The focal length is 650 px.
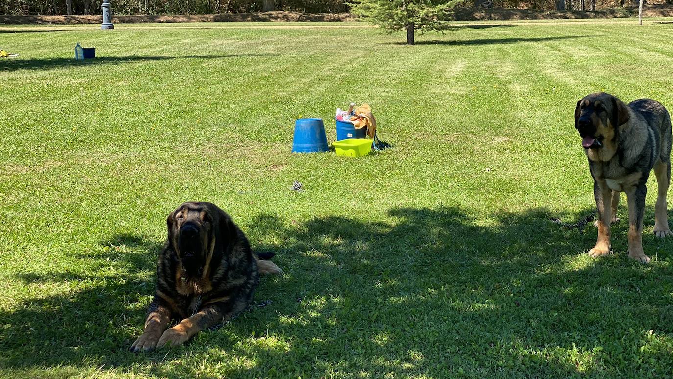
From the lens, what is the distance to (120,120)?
12.9 meters

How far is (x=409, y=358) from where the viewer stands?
4.40 meters

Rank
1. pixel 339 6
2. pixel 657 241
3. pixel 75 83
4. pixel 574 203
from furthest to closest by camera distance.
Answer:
pixel 339 6, pixel 75 83, pixel 574 203, pixel 657 241

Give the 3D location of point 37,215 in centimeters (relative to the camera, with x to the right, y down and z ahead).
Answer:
(-340, 30, 742)

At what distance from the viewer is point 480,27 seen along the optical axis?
37566mm

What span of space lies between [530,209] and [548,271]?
196 cm

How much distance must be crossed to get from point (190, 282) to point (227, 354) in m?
0.65

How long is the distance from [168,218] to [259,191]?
12.1 ft

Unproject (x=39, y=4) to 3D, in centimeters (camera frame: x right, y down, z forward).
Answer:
(-2308, -1441, 5082)

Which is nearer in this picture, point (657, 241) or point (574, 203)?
point (657, 241)

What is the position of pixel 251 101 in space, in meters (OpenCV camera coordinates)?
(-1.94, -2.02, 14.94)

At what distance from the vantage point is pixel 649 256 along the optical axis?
6082 millimetres

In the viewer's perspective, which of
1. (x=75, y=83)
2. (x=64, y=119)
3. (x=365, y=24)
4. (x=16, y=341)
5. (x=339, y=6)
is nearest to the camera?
(x=16, y=341)

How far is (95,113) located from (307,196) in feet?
23.2

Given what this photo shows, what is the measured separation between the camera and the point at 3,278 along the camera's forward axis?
5.69m

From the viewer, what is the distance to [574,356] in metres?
4.33

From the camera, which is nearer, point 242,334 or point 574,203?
point 242,334

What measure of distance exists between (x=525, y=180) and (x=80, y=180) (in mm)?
6081

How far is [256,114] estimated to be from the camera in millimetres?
13477

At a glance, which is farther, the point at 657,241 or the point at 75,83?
the point at 75,83

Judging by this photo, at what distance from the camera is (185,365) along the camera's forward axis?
170 inches

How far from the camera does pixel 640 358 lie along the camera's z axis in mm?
4308

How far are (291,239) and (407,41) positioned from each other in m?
22.8
